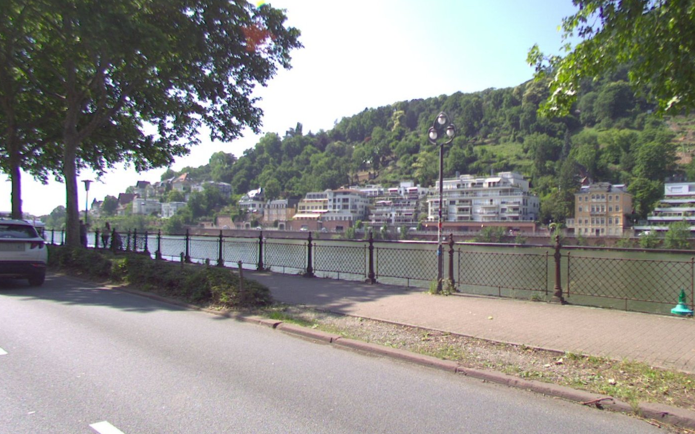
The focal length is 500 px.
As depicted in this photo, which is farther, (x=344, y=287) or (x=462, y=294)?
(x=344, y=287)

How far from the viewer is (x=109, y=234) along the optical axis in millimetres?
27789

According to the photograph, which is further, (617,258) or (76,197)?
(76,197)

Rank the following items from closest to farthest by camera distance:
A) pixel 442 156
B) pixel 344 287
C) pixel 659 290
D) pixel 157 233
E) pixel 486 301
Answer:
1. pixel 659 290
2. pixel 486 301
3. pixel 442 156
4. pixel 344 287
5. pixel 157 233

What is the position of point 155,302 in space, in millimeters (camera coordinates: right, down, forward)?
(-4091, 1780, 11037)

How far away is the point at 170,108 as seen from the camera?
26.1m

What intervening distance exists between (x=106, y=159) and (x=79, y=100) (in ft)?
59.8

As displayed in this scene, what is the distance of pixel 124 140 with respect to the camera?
32.4 metres

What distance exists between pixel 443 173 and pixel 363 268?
141 inches

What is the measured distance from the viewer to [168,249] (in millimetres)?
21307

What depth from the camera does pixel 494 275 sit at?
33.6ft

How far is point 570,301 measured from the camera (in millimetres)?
9307

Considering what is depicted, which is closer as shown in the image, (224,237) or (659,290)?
(659,290)

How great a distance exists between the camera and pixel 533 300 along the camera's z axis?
9.67m

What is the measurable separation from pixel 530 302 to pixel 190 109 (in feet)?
70.1

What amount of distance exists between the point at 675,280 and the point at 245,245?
12.8 meters

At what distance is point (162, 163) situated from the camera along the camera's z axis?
34872 mm

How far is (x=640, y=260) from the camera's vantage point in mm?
8231

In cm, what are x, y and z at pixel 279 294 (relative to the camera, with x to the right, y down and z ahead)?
(-151, 169, 1140)

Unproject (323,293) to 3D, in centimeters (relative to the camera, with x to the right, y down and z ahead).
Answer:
(-52, 168, 1135)

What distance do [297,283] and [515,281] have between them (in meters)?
5.98

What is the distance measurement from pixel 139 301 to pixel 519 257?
819cm

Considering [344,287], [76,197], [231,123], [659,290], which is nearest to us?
[659,290]
